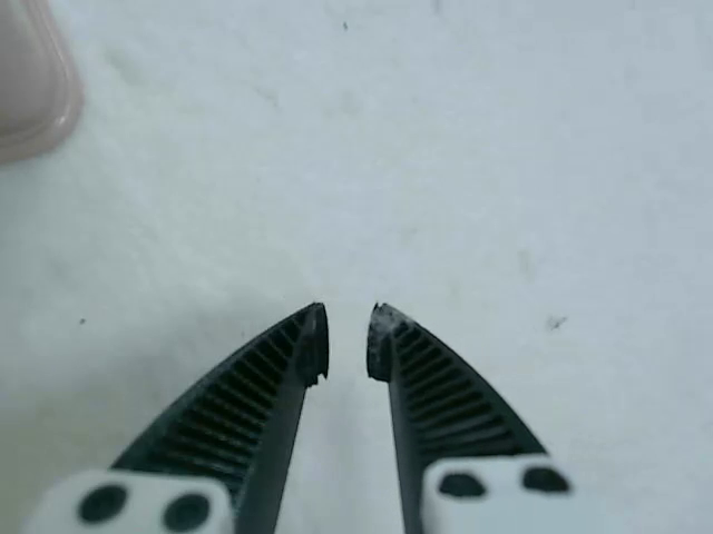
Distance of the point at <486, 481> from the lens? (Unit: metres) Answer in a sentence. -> Relative to the camera, the point at <486, 481> sits at a depth of 0.078 m.
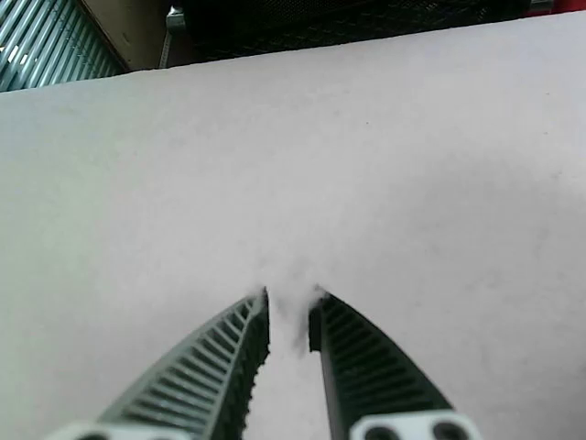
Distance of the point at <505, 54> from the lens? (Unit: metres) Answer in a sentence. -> Relative to the camera, the point at <505, 54> sits at a depth of 0.291 m.
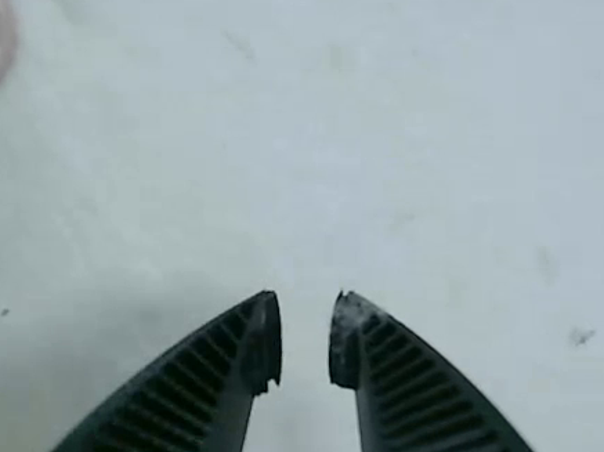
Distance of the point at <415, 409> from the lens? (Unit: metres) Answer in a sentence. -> Relative to the camera, the point at <415, 409> sits at a depth of 0.096 m.
